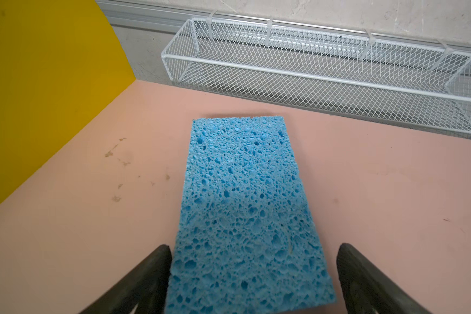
<question>By how much, and which way, is the light blue sponge off to the side of the gripper?</question>
<answer>Left: 0.4 cm</answer>
